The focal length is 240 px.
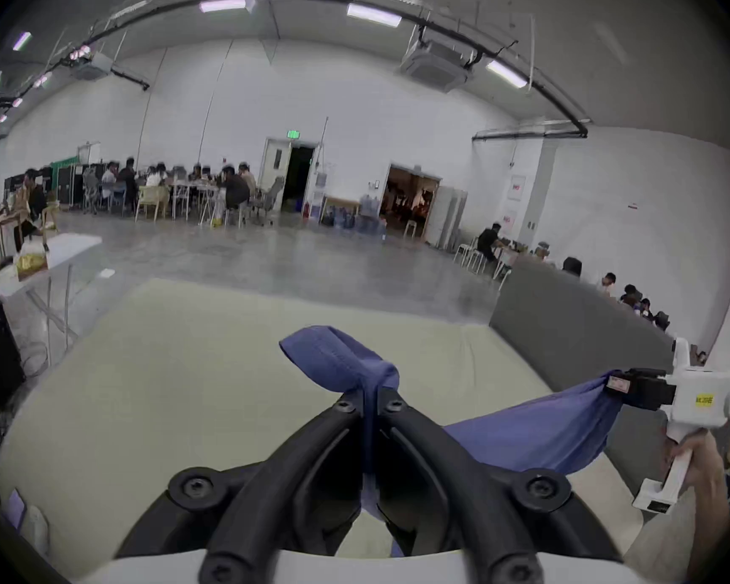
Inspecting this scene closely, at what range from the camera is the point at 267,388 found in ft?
2.06

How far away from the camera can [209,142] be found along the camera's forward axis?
15.978 feet

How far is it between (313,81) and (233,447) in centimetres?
746.5

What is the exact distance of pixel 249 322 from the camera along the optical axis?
0.89 meters

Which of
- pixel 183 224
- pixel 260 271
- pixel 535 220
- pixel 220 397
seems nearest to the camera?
pixel 220 397

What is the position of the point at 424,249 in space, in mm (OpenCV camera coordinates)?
(1564, -1113, 6106)

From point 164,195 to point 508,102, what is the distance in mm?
9408

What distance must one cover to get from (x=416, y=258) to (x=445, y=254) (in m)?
1.64

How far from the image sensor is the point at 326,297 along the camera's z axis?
2523 mm

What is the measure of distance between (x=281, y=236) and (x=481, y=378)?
4.12 metres

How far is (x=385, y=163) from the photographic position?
6115 mm

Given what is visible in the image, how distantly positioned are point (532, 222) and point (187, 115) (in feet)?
35.99

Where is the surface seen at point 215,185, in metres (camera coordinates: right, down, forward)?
(-2.726, -1.924, 3.555)

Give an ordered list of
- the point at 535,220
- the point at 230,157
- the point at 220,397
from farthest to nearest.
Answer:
the point at 535,220
the point at 230,157
the point at 220,397

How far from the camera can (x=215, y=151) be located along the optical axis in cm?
503.3

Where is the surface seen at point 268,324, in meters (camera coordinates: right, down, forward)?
(-0.388, 0.132, 0.915)

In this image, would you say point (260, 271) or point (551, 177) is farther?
point (551, 177)

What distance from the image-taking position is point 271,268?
2.83m

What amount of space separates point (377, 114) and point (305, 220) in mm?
3600

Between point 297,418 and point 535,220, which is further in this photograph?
point 535,220

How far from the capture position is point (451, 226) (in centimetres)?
617.7

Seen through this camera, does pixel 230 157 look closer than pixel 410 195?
Yes

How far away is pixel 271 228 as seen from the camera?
4538 millimetres
